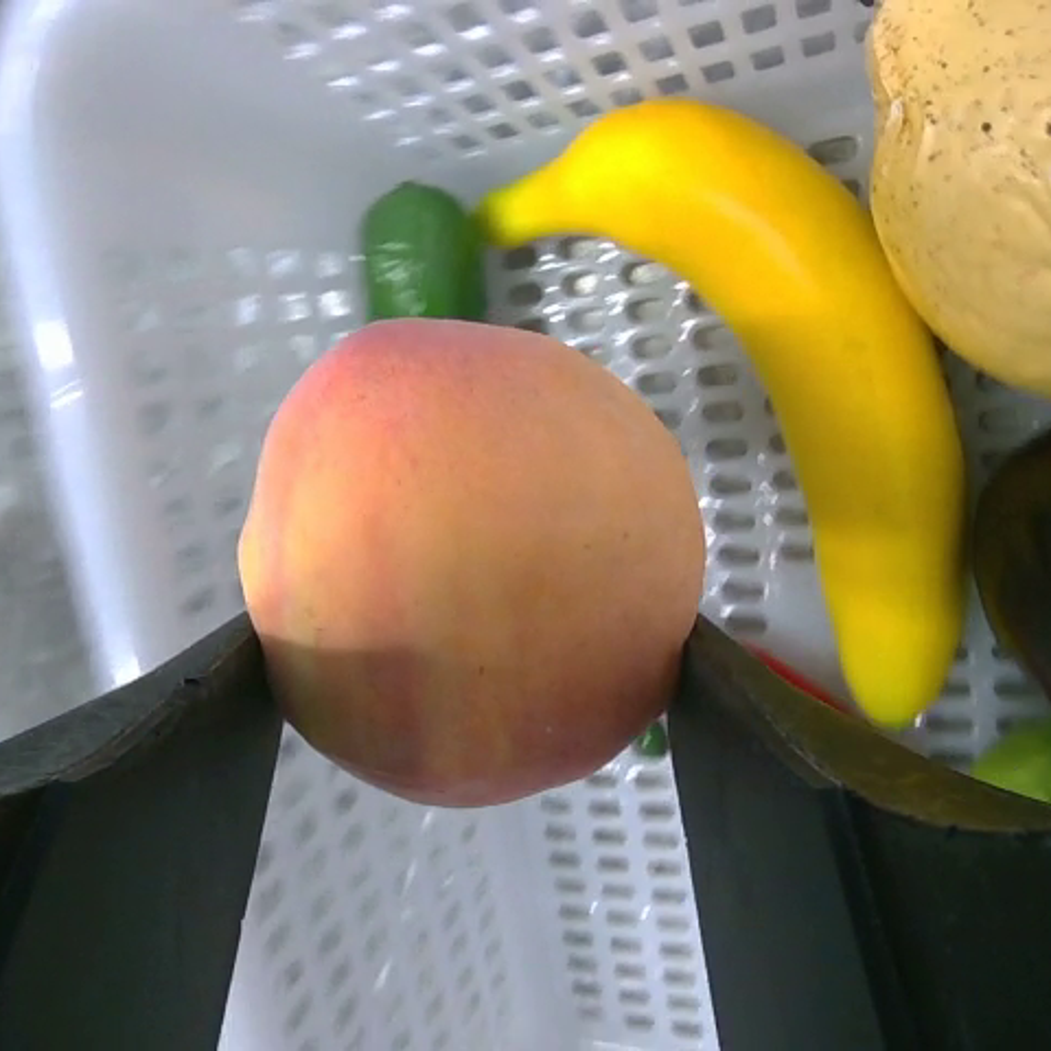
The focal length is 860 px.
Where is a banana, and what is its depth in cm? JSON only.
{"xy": [690, 185], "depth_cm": 17.8}
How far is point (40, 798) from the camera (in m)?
0.07
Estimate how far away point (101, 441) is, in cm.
17.1
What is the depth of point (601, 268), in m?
0.22
